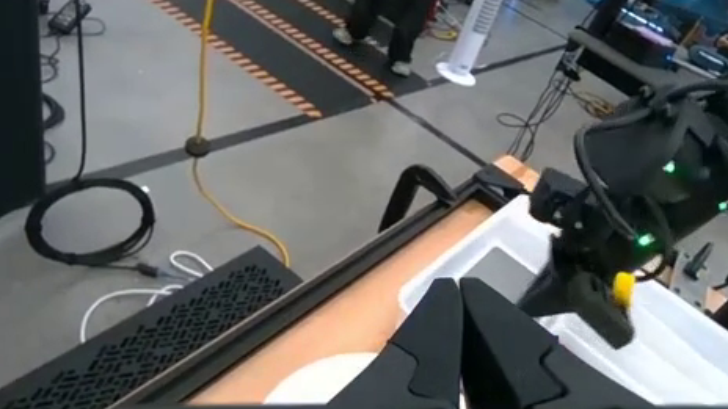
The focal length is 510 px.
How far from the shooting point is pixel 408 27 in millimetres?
2808

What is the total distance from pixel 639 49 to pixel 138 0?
8.495 feet

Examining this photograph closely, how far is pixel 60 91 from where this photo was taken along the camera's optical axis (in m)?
2.03

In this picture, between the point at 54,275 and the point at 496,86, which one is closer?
the point at 54,275

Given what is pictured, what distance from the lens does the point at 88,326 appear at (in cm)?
131.5

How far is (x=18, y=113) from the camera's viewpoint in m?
1.34

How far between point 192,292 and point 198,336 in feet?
0.25

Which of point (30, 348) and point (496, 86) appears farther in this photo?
point (496, 86)

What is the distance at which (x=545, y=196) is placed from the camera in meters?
0.39

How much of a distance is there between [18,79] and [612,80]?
1.37 meters

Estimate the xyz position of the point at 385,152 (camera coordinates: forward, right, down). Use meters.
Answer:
(2.251, 0.100, -0.228)

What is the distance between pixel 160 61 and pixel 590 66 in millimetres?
1915

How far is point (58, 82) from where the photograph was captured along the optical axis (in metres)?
2.07

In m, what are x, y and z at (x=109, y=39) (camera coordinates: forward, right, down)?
(2.392, -1.122, -0.731)

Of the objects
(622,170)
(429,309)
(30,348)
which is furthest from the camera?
(30,348)

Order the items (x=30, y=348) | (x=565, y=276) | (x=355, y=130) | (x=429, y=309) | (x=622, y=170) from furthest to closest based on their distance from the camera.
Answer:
(x=355, y=130), (x=30, y=348), (x=565, y=276), (x=622, y=170), (x=429, y=309)

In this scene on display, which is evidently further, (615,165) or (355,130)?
(355,130)

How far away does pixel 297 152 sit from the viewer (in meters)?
2.08

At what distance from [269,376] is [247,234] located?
130.5cm

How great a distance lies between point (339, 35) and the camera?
3079mm

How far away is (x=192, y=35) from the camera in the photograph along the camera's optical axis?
2641 millimetres

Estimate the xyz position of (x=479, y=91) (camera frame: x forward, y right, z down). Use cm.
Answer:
(304.5, 70.6, -68.6)

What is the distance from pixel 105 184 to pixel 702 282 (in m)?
1.52
